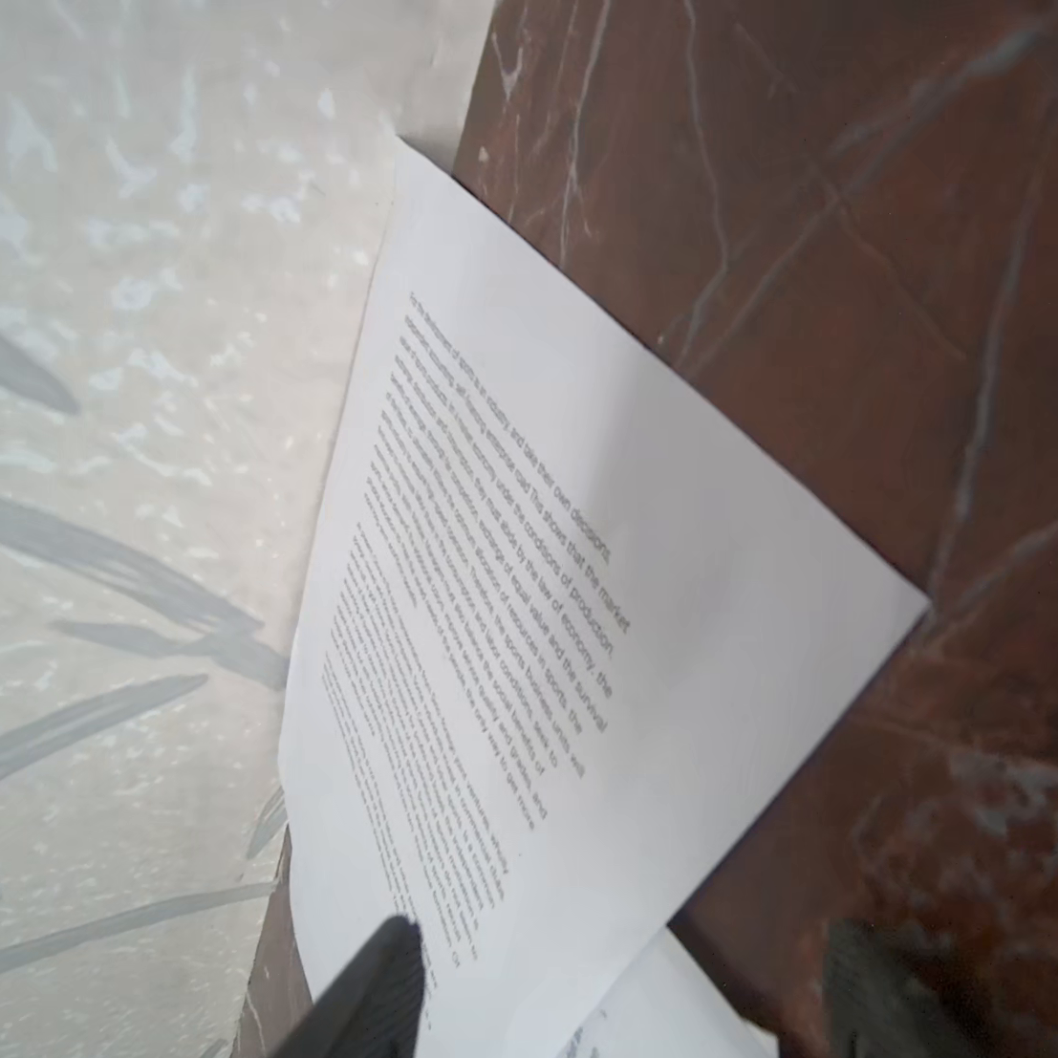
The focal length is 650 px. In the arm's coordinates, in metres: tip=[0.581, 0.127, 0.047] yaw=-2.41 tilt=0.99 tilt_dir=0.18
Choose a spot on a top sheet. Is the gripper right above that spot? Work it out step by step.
Top sheet: at (596, 618)
Where the gripper would land: (743, 887)
Gap right in the picture ≈ -0.038 m
Gap up in the picture ≈ 0.042 m
Picture right, in the arm's axes = (cos(yaw), sin(yaw)) = (cos(-2.41), sin(-2.41)) = (-0.744, -0.668)
Picture up, in the arm's axes = (-sin(yaw), cos(yaw)) = (0.668, -0.744)
Move = gap right · picture right + gap up · picture up = -0.038 · (-0.744, -0.668) + 0.042 · (0.668, -0.744) = (0.056, -0.006) m
New position = tip + move = (0.581, 0.127) + (0.056, -0.006) = (0.637, 0.121) m
Length of the move = √(0.056² + (-0.006)²) = 0.056 m
Lined up (within 0.02 m)? 0.056 ≥ 0.02, so no
